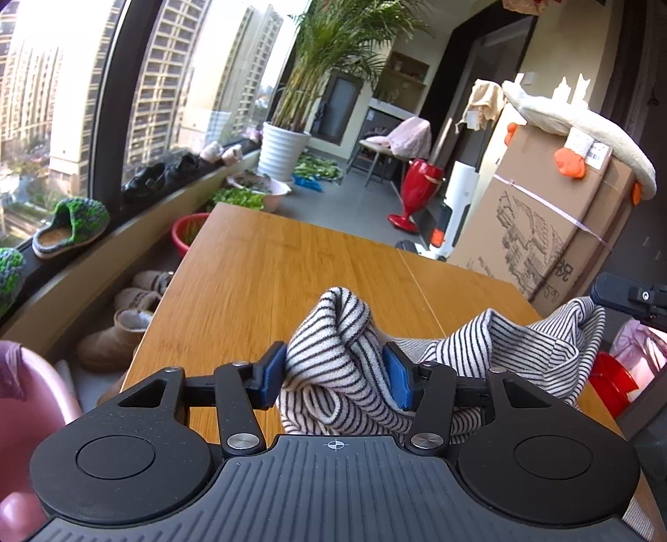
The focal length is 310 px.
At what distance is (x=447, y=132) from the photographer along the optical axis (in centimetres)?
338.9

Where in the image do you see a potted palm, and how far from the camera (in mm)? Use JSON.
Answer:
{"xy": [288, 146], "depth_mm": 1853}

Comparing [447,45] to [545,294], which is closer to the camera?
[545,294]

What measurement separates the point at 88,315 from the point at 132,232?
0.969 feet

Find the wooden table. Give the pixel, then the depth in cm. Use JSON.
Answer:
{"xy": [267, 267], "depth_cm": 30.5}

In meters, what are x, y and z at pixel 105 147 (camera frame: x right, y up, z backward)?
(-0.630, 0.351, -0.629)

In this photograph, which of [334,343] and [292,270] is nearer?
[334,343]

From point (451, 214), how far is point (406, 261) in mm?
1187

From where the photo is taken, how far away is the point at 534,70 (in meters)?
1.17

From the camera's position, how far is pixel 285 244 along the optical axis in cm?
35.6

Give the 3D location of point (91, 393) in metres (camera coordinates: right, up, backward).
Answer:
(-0.562, -0.272, -0.518)

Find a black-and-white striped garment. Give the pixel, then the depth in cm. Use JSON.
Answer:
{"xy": [513, 355], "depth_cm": 15.0}

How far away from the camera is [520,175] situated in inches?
30.34

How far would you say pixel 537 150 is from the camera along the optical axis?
693mm

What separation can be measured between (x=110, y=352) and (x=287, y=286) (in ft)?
1.90

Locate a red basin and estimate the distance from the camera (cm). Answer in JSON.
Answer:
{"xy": [188, 232], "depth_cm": 108.3}

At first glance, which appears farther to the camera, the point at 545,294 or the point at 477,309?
the point at 545,294

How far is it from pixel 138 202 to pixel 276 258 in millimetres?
824

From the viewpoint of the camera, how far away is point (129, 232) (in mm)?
795

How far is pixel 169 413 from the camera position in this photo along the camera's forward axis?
0.06 m

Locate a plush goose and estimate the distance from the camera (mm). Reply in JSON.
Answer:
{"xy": [584, 125], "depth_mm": 467}

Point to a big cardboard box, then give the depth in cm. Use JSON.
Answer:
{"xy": [555, 217], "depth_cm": 58.7}

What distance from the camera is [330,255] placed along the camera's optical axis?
14.52 inches
